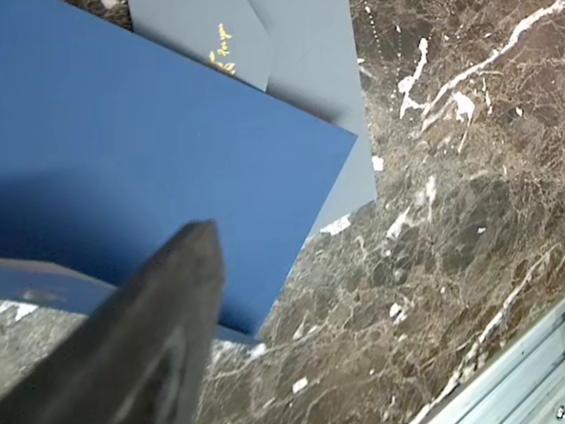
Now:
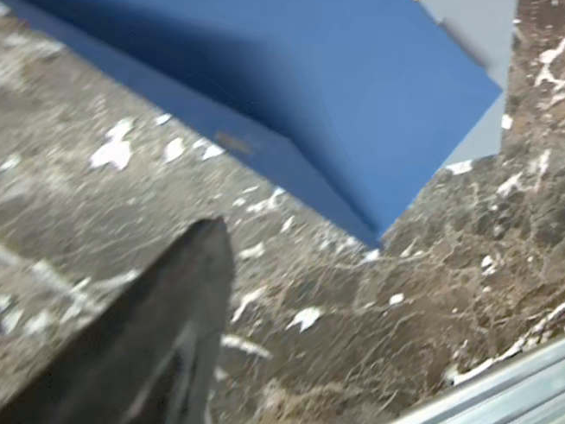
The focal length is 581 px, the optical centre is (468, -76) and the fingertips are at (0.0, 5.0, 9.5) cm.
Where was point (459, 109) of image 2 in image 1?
[314, 169]
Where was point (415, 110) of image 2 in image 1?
[262, 186]
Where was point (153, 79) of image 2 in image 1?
out of view
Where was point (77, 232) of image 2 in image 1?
out of view
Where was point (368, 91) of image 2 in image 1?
[199, 186]
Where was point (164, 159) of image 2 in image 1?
out of view
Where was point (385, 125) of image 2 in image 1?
[231, 214]
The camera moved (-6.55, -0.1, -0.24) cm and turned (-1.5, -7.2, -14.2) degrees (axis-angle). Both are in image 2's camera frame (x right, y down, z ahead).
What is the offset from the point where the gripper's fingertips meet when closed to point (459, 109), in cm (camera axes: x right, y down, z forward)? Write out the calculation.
Match in image 1: (314, 169)
Lens distortion: small
With the camera's turn undone = (314, 169) rotated by (1.5, 7.2, 14.2) degrees = (340, 110)
Disparity in x = 340 − 459 = -119 px
Pixels from centre = 340 − 468 = -128 px
Depth = (focal length × move right − pixels from centre × move ahead) ÷ disparity = (581 × (-6.55) − (-128) × (-0.24)) ÷ (-119) = (-3805.55 − 30.72) ÷ (-119) = -3836.27 ÷ (-119) = 32.2 cm
Right of the camera ≈ -0.5 cm
Down from the camera ≈ 9.6 cm
From the fingertips = (right, down, depth) − fingertips = (-0.5, 9.6, 32.2) − (0.0, 5.0, 9.5) = (-0.5, 4.6, 22.7) cm
Is that point where the fingertips would close? no
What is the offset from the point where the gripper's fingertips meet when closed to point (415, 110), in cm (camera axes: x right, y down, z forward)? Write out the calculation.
Match in image 1: (262, 186)
Lens distortion: small
With the camera's turn undone = (262, 186) rotated by (1.5, 7.2, 14.2) degrees = (290, 111)
Disparity in x = 290 − 415 = -125 px
Pixels from centre = 290 − 468 = -178 px
Depth = (focal length × move right − pixels from centre × move ahead) ÷ disparity = (581 × (-6.55) − (-178) × (-0.24)) ÷ (-125) = (-3805.55 − 42.72) ÷ (-125) = -3848.27 ÷ (-125) = 30.8 cm
Right of the camera ≈ -2.9 cm
Down from the camera ≈ 9.2 cm
From the fingertips = (right, down, depth) − fingertips = (-2.9, 9.2, 30.8) − (0.0, 5.0, 9.5) = (-2.9, 4.2, 21.3) cm
Is that point where the fingertips would close? no
